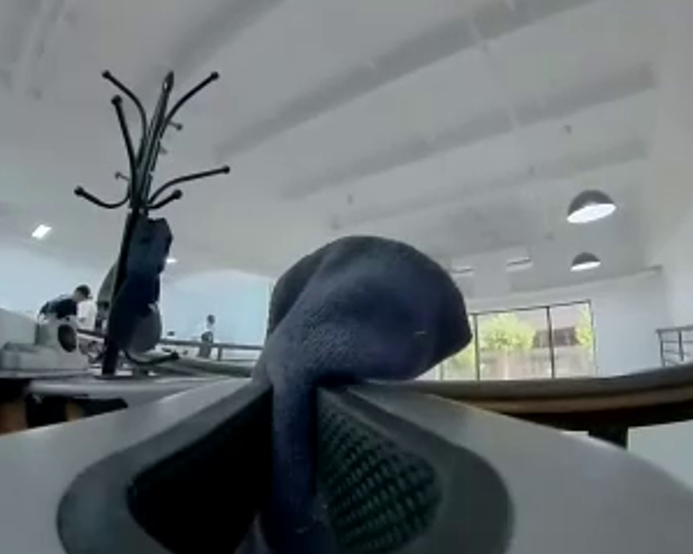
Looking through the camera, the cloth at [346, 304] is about 0.11 m away.
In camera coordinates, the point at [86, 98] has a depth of 3.25 m.
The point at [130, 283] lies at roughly 0.62 m from the camera.
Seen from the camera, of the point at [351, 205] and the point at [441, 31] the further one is the point at [351, 205].
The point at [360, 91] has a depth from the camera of 3.84 m.
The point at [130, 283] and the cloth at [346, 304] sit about 0.66 m from each other.
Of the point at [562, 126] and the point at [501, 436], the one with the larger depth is the point at [562, 126].
